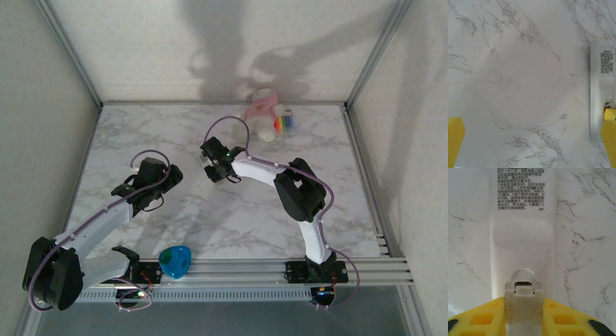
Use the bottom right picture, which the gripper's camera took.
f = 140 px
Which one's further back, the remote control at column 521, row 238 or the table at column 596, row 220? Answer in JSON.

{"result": "table"}

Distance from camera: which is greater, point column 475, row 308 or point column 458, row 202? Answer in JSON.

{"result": "point column 458, row 202"}

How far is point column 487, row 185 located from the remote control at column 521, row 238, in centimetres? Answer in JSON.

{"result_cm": 6.0}

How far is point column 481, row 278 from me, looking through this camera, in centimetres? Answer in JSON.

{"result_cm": 11.8}

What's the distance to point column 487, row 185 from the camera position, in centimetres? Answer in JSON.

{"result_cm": 11.9}

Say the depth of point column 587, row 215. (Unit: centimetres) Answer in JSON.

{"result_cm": 12.4}

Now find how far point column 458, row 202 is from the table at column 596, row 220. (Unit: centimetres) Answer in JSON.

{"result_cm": 12.4}

